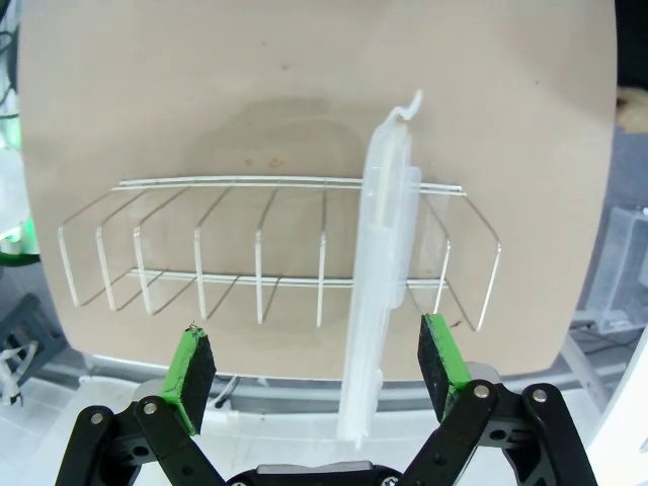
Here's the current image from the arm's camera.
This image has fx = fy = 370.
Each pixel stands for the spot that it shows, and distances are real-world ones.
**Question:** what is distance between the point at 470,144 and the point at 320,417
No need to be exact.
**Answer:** That's roughly 165 centimeters.

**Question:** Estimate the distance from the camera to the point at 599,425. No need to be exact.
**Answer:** It's 43 centimeters away.

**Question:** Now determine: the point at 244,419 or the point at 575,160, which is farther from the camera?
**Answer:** I think the point at 244,419.

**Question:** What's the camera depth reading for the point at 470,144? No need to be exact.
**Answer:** I'd say 27 centimeters.

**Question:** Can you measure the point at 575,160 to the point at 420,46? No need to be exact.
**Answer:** Around 17 centimeters, point to point.

